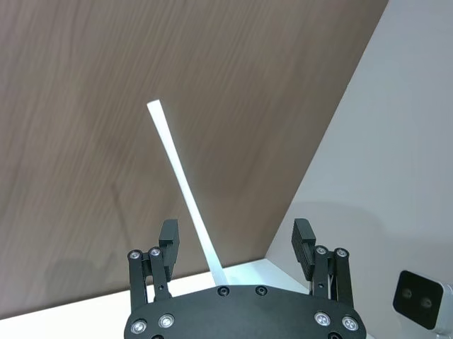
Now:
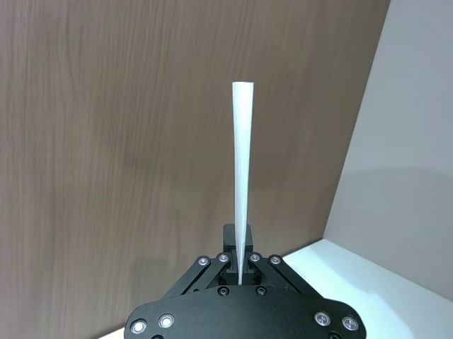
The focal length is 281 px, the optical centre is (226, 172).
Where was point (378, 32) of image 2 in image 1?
[345, 83]
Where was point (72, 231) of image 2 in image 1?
[30, 196]
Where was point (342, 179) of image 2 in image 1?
[292, 205]
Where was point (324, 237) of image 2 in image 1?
[266, 257]
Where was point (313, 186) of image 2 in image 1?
[266, 206]
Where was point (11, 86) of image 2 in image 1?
[9, 39]
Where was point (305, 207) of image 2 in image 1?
[255, 224]
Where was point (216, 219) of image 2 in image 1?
[172, 217]
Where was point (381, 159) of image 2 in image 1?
[328, 194]
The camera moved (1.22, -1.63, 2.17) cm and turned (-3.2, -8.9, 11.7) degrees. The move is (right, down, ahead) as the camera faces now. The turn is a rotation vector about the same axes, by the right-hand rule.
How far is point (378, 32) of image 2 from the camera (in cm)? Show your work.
In image 1: (345, 83)
Lens distortion: small
Corrected for the turn = (345, 83) rotated by (3.2, 8.9, -11.7) degrees = (379, 28)
Parallax in y = 28 − 32 = -4 px, too small to triangulate
Depth ≈ 58.5 cm
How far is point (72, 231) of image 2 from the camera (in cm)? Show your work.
In image 1: (30, 196)
Lens distortion: small
Corrected for the turn = (30, 196) rotated by (3.2, 8.9, -11.7) degrees = (96, 210)
Parallax in x = 96 − 72 = 24 px
Pixels from centre = 96 − 226 = -130 px
Depth = (focal length × move right − pixels from centre × move ahead) / parallax = (281 × 1.22 − (-130) × 2.17) / 24 = (342.82 − (-282.1)) / 24 = 624.92 / 24 = 26.0 cm
